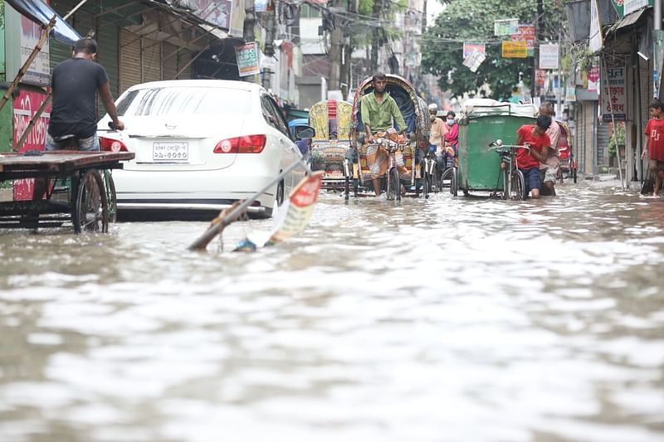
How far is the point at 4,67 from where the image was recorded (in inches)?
589

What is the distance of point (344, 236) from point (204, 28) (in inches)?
700

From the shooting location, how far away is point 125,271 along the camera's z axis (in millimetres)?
7191

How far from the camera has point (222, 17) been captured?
2697cm

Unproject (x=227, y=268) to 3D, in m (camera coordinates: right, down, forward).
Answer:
(-0.66, 0.30, 7.32)

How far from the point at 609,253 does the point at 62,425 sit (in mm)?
5718

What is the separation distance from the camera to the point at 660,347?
15.6 ft

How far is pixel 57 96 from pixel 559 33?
38.9m

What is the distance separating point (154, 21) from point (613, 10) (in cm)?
974

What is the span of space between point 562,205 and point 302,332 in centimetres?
1145

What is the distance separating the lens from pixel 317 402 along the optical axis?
3.77 meters

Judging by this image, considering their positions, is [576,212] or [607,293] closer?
[607,293]

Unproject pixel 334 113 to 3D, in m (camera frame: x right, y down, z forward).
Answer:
(0.06, -2.30, 24.70)

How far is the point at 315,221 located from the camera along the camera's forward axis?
12172 mm

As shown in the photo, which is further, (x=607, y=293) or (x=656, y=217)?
(x=656, y=217)

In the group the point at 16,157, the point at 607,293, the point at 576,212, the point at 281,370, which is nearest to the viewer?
the point at 281,370

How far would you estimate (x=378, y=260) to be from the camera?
7.89m

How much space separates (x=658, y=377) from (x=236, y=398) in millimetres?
1540

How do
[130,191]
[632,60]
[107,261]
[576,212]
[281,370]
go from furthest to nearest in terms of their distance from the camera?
[632,60] → [576,212] → [130,191] → [107,261] → [281,370]

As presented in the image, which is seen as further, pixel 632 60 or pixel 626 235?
pixel 632 60

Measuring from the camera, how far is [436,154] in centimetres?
2462

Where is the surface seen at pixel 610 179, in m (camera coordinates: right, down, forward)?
(8.00, -1.19, 33.25)

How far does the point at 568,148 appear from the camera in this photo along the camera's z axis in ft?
89.1
